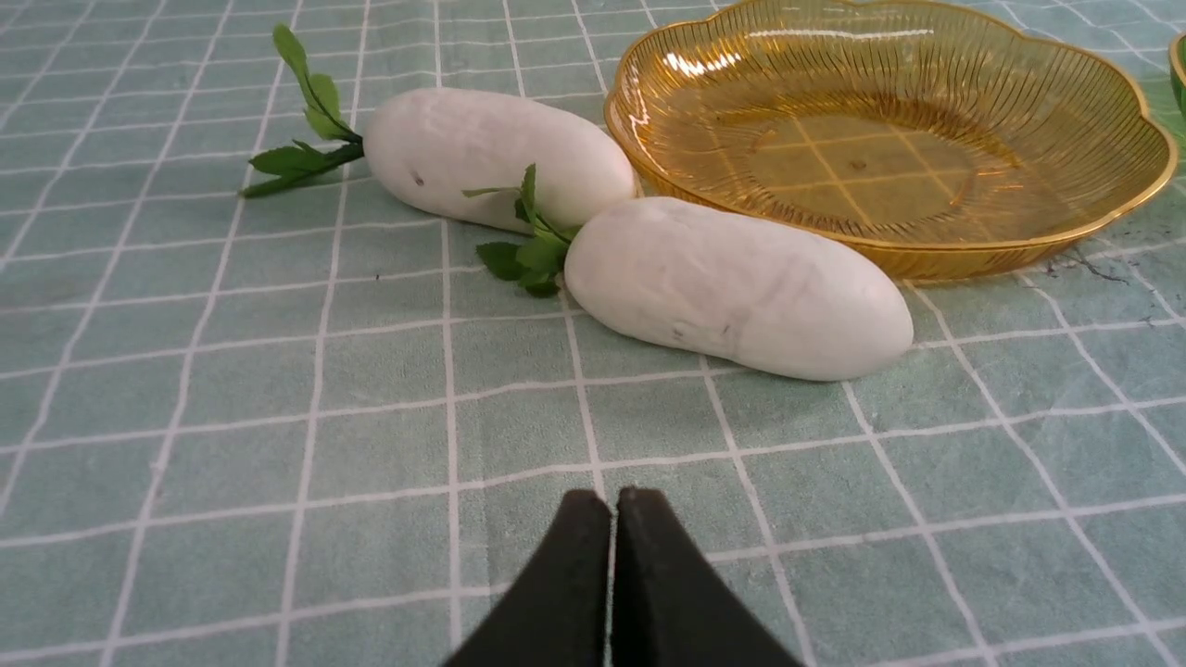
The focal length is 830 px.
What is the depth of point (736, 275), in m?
0.292
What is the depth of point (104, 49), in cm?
53.6
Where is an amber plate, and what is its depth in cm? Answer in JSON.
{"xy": [889, 167], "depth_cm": 42.5}
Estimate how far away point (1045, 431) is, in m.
0.293
